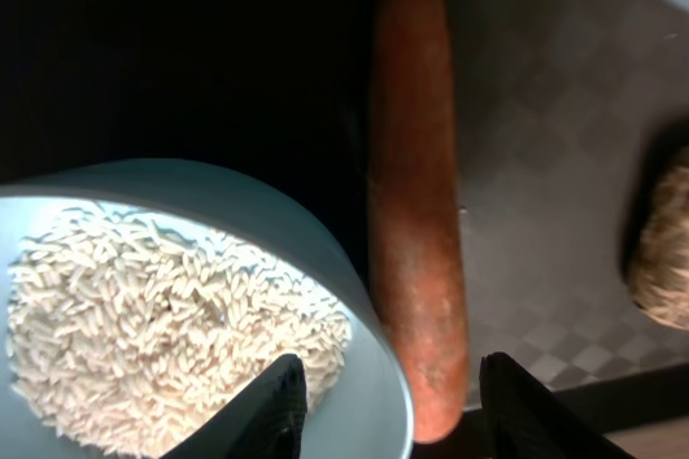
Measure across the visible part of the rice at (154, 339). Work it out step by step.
Actual size ≈ 9.2 cm
Endpoints: (10, 303), (332, 385)
Apparent size = √((332 − 10)² + (385 − 303)²) = 332 px
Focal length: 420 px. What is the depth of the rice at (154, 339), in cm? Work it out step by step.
Distance from the camera = focal length × actual size / apparent size = 420 × 9.2 / 332 = 11.6 cm
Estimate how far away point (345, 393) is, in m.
0.130
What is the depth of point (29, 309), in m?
0.113
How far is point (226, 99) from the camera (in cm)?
10.2
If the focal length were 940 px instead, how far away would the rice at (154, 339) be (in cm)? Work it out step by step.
Distance from the camera = focal length × actual size / apparent size = 940 × 9.2 / 332 = 26.0 cm
